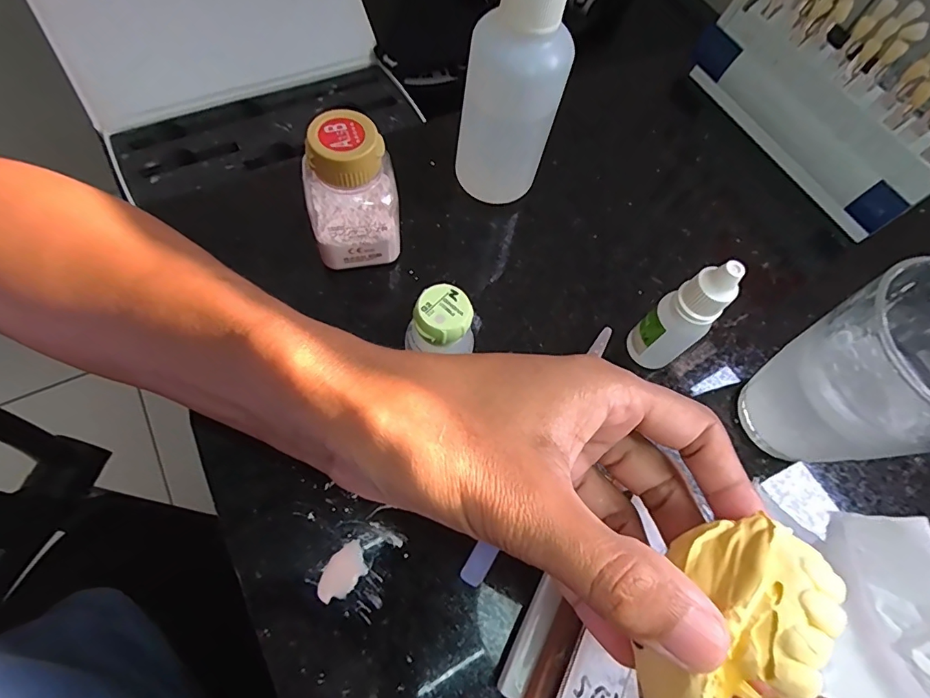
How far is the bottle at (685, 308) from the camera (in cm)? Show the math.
Edges: (740, 261), (636, 364)
Actual span ~ 6.7 cm
Span in pixels = sqrt((740 - 636)**2 + (364 - 261)**2) = 146 px
Focal length ~ 480 px
Distance from the camera = focal length * actual span / span in pixels = 480 * 6.7 / 146 = 22.0 cm
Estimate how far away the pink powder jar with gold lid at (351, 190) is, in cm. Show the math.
Edges: (338, 109), (361, 267)
Actual span ~ 7.7 cm
Span in pixels = sqrt((361 - 338)**2 + (267 - 109)**2) = 160 px
Distance from the camera = focal length * actual span / span in pixels = 480 * 7.7 / 160 = 23.1 cm
